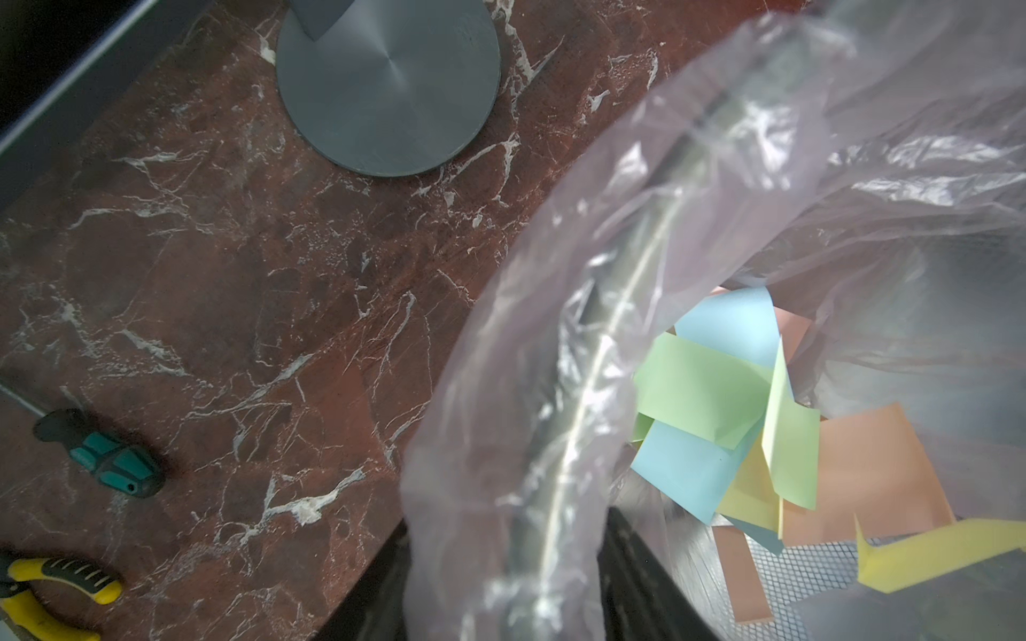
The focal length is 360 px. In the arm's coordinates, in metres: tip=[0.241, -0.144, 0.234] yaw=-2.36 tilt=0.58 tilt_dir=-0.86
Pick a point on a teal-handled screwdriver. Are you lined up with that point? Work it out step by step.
Teal-handled screwdriver: pixel (119, 463)
Going straight down, the gripper lands at: (499, 407)
Error right in the picture ≈ -0.295 m
Error up in the picture ≈ -0.035 m
Picture right, in the arm's axes = (cos(yaw), sin(yaw)) = (cos(-2.36), sin(-2.36)) = (-0.710, -0.704)
Picture up, in the arm's axes = (-sin(yaw), cos(yaw)) = (0.704, -0.710)
Move = error right × picture right + error up × picture up = -0.295 × (-0.710, -0.704) + (-0.035) × (0.704, -0.710) = (0.185, 0.233) m
Target = tip + move = (0.241, -0.144) + (0.185, 0.233) = (0.426, 0.089) m
Distance to move = √(0.185² + 0.233²) = 0.298 m
Lined up (within 0.02 m)? 0.298 ≥ 0.02, so no
